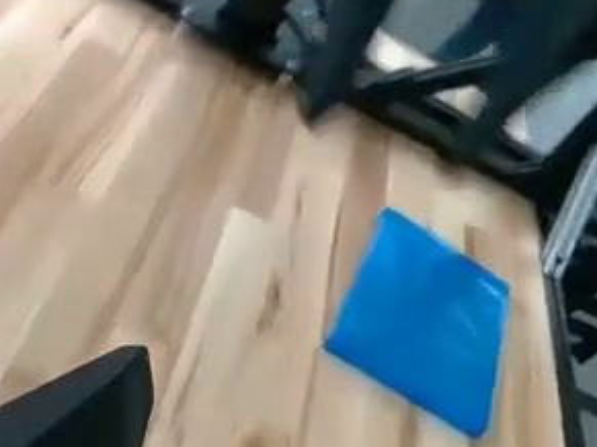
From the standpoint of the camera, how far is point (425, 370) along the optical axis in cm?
50.9

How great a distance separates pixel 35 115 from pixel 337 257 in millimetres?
259

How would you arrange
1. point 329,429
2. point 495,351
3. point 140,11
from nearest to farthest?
point 329,429 < point 495,351 < point 140,11

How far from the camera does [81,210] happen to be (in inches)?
18.80

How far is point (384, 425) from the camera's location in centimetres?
46.6

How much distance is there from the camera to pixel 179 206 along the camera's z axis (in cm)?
51.8

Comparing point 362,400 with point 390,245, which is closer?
point 362,400

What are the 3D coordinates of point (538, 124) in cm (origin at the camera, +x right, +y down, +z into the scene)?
(29.2, -12.0, 80.0)

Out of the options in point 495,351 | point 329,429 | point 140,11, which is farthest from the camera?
point 140,11

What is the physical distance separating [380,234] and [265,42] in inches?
9.25

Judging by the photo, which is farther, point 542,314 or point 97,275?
point 542,314

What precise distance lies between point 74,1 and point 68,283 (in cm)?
31.2

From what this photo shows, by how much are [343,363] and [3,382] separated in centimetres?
22.9

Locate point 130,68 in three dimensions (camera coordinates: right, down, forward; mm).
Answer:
(-146, -134, 598)

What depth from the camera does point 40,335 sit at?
1.323 ft

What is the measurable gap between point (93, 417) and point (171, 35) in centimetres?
61.5

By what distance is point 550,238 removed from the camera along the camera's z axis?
27.72 inches

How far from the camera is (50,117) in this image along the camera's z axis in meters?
0.52

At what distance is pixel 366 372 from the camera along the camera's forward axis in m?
0.49

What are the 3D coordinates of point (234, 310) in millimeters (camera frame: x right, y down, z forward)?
(-45, 63, 478)

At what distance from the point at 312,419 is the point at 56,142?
27.7 cm

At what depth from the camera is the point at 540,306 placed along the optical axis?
0.64 m

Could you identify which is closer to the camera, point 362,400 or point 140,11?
point 362,400
